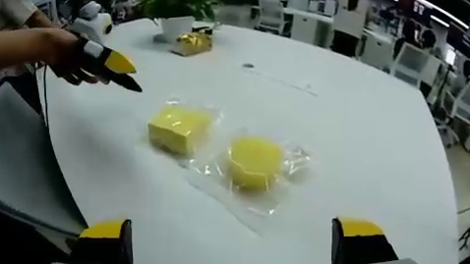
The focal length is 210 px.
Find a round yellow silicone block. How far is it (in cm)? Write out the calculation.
Position in the image: (256, 158)
Opposite edges: (228, 159), (280, 168)
Size in the image = √((280 - 228)² + (168 - 159)²) = 53 px
Actual size ≈ 7.3 cm
Depth = focal length · actual size / size in the image = 210 · 7.3 / 53 = 28.9 cm
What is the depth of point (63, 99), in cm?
47.6
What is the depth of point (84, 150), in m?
0.32
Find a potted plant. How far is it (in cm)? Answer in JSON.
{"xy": [177, 2], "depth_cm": 71.6}
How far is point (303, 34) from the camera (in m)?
2.81
